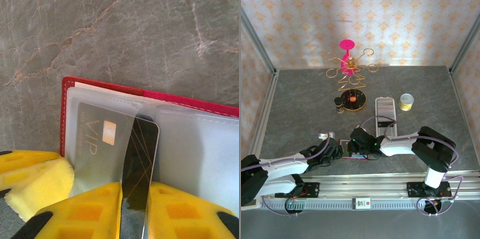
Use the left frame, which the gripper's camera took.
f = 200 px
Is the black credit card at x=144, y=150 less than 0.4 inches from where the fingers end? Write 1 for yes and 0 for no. 0
